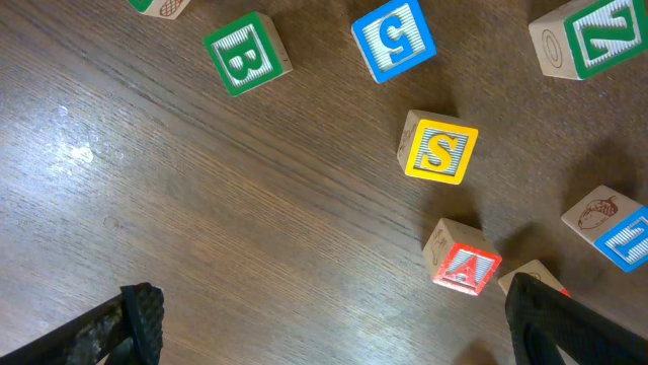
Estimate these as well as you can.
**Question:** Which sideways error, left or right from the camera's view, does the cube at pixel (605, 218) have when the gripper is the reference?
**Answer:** right

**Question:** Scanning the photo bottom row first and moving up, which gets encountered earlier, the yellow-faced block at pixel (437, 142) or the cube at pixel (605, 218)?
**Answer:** the cube

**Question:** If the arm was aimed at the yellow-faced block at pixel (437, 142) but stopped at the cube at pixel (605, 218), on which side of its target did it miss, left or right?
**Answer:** right

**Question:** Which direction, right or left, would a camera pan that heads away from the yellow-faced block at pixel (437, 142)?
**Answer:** left

